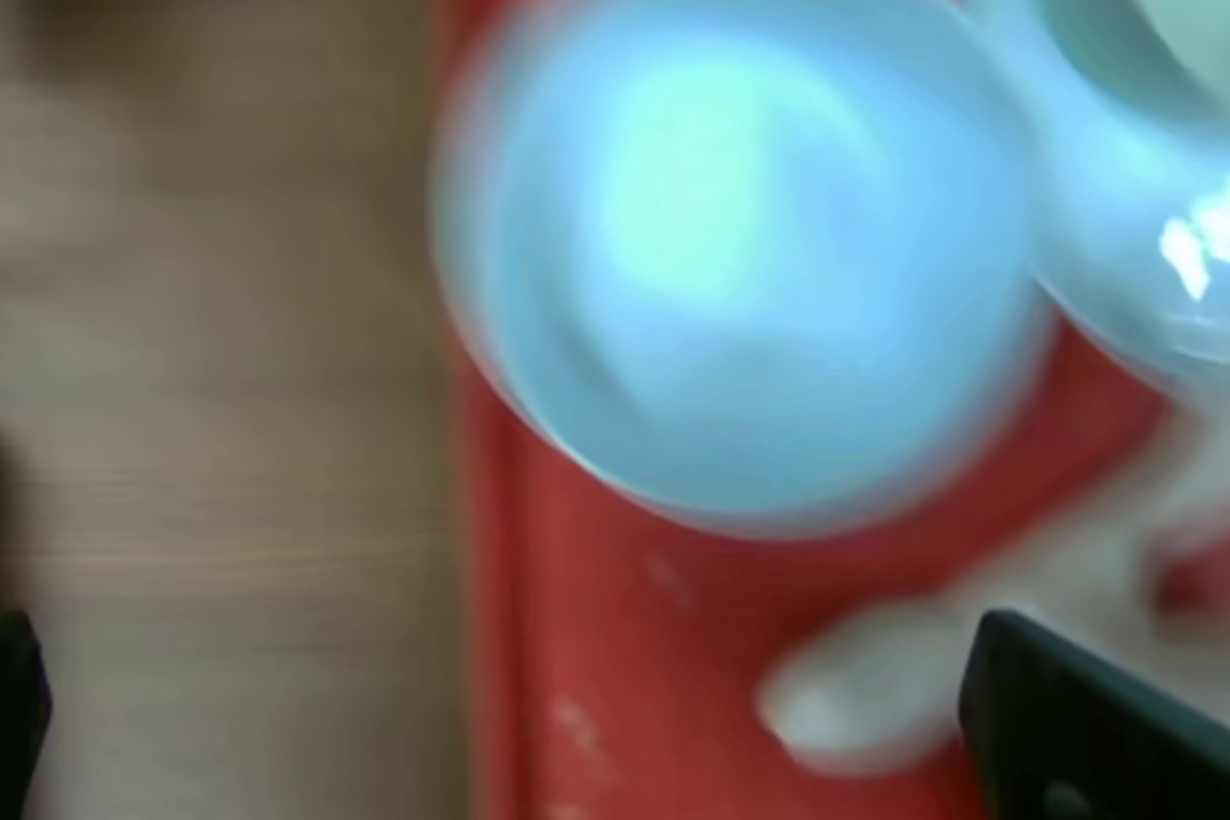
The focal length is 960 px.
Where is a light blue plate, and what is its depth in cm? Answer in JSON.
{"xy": [735, 199], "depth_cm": 23.5}
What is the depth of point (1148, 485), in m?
0.244
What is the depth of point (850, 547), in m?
0.246
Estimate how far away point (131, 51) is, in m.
0.231
